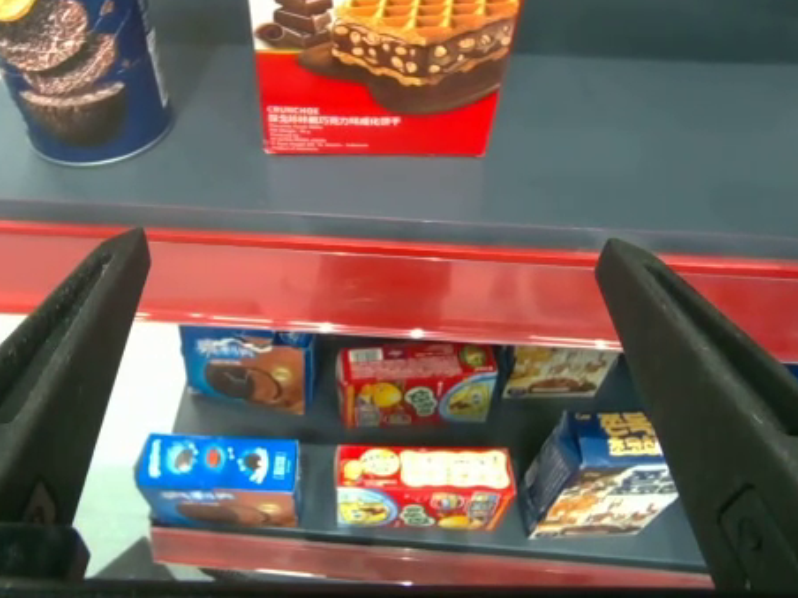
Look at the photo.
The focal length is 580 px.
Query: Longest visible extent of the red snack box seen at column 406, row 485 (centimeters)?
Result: Around 14.5 cm.
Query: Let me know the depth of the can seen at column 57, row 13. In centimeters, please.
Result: Around 20.5 cm.
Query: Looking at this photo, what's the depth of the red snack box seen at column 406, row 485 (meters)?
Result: Around 0.476 m.
